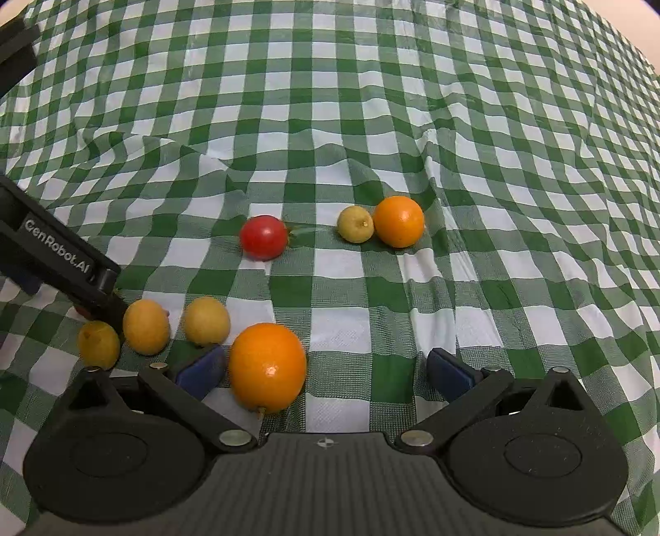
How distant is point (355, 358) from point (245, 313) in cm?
6.6

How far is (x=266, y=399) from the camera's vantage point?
0.116m

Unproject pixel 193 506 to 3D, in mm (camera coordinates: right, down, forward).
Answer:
(-21, 37, 35)

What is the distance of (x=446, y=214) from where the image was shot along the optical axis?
247 mm

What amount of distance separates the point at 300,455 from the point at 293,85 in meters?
0.403

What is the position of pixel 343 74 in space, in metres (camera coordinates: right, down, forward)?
(0.021, -0.265, 0.343)

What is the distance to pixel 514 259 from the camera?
0.211 meters

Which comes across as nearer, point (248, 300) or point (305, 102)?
point (248, 300)

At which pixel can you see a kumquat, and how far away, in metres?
(267, 368), 0.118 metres

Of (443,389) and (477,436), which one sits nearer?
(477,436)

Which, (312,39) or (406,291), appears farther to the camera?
(312,39)

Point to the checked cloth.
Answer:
(454, 144)

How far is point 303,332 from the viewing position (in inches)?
6.36

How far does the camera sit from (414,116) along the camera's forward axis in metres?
0.331

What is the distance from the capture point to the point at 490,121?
0.324 metres

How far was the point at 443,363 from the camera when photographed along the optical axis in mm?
111

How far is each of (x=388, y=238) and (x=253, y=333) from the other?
0.127 metres

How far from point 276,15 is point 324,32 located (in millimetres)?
80

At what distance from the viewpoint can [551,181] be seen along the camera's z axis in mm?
301
